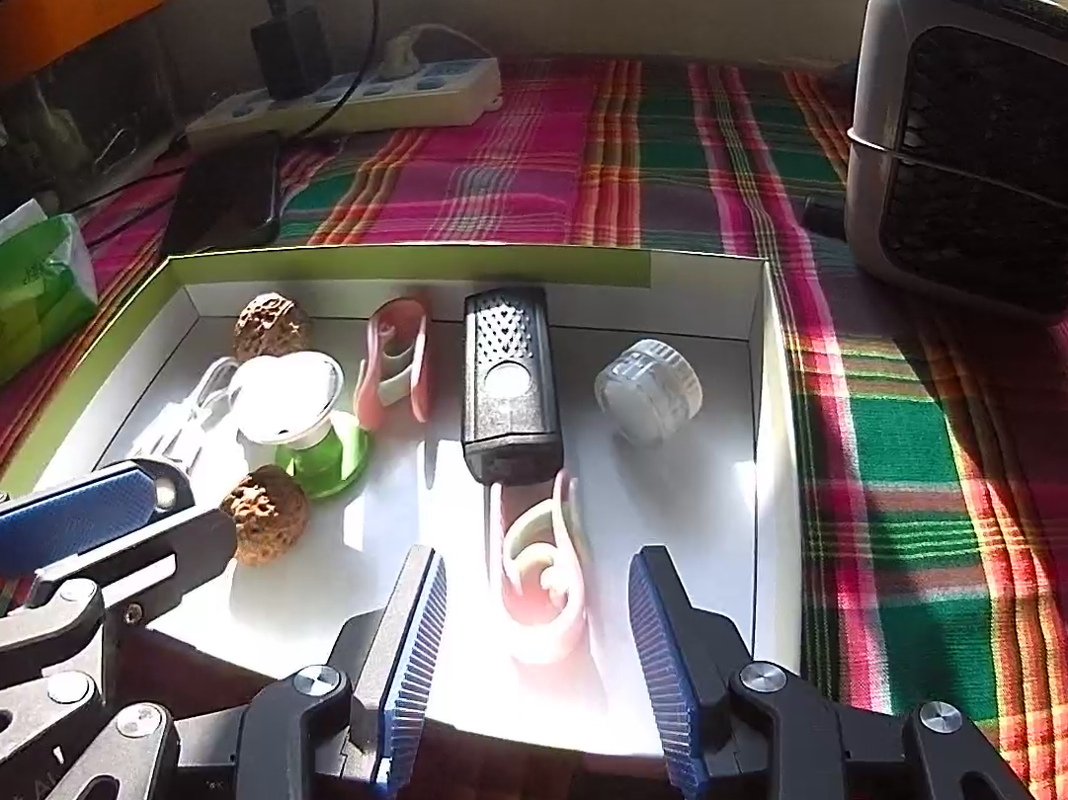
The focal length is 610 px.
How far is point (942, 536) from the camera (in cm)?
14.6
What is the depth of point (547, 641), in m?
0.140
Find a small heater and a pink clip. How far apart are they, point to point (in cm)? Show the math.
Small heater: pixel (994, 133), depth ≈ 14.8 cm
Pink clip: pixel (538, 579), depth ≈ 14.4 cm
Gap in the image plane ≈ 20.8 cm
Depth gap = 14.8 − 14.4 = 0.4 cm
Total distance = √(gap in the image plane² + depth gap²) = √(20.8² + 0.4²) = 20.8 cm
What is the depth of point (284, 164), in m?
0.351
